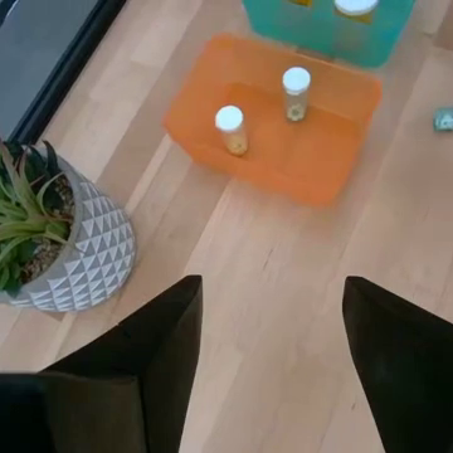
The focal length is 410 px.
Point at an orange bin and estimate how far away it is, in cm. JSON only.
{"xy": [297, 162], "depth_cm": 44.0}
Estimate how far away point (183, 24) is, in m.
0.515
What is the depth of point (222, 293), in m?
0.411
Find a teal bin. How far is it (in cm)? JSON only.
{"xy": [311, 27], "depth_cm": 44.1}
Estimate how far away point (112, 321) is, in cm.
41.9
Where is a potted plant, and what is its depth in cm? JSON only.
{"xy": [28, 234], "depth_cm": 29.5}
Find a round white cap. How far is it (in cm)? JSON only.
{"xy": [229, 113], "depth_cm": 39.4}
